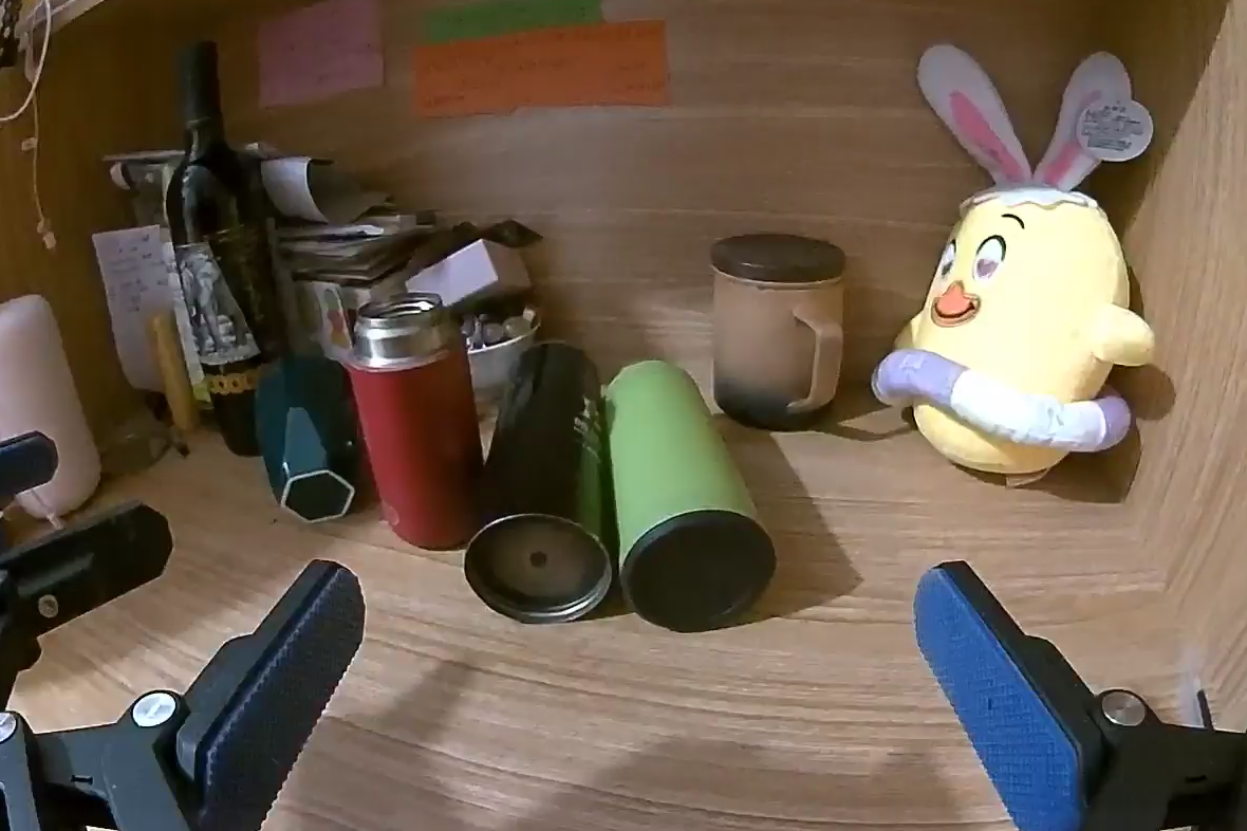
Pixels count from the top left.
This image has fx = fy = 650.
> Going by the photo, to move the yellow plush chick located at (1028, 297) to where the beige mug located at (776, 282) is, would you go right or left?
left
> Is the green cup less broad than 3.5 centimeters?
No
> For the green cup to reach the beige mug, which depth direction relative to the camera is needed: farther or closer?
farther
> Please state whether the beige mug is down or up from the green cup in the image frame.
up
